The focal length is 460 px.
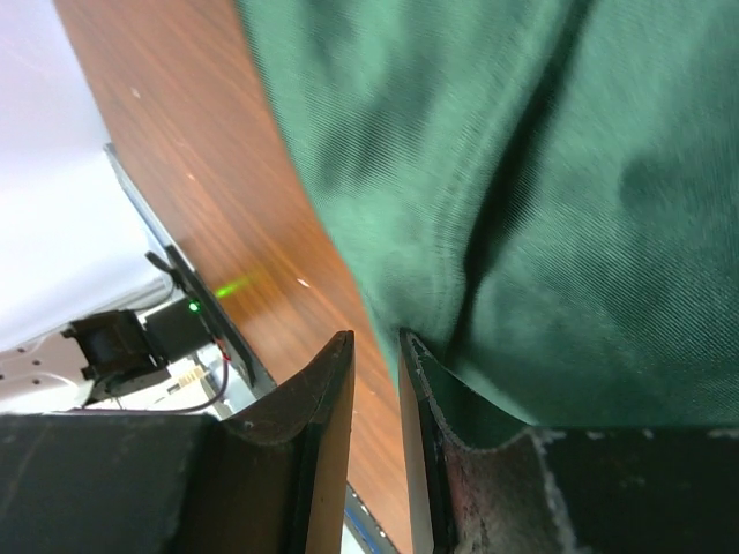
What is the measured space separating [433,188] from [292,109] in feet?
0.18

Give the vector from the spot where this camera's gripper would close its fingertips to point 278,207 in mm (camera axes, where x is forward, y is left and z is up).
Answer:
(65, 46, 54)

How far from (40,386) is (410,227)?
42.0 centimetres

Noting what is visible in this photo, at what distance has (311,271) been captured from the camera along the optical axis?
0.723 ft

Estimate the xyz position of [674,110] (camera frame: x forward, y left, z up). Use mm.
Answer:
(64, -42, 25)

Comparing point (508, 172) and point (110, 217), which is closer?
point (508, 172)

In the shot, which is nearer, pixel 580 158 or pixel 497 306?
pixel 580 158

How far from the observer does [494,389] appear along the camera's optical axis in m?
0.13

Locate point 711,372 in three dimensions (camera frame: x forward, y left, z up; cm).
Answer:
(7.8, -5.8, -1.5)

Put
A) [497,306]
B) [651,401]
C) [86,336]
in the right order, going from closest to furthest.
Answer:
[651,401], [497,306], [86,336]

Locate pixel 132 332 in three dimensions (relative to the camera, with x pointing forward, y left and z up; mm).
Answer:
(472, 258, -51)

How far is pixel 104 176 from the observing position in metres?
0.65

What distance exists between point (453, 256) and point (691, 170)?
0.05 m

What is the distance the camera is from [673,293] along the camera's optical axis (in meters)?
0.08

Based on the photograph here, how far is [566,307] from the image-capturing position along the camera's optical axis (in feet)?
0.32

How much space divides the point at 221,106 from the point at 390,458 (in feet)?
0.68

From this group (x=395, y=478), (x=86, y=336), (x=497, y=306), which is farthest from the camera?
(x=86, y=336)

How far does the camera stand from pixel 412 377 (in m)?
0.10

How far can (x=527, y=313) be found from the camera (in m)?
0.11

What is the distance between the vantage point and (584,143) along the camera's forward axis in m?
0.08

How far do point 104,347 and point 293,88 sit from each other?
41.7 centimetres

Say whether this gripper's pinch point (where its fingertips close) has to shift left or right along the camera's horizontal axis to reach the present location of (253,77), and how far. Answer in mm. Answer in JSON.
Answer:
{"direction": "left", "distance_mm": 46}

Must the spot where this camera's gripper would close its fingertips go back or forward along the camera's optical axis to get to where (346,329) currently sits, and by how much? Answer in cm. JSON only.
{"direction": "forward", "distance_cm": 6.9}

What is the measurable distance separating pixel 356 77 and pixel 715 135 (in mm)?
78

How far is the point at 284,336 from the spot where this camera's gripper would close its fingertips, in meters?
0.19

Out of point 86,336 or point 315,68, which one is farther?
point 86,336

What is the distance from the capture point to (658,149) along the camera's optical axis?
0.222ft
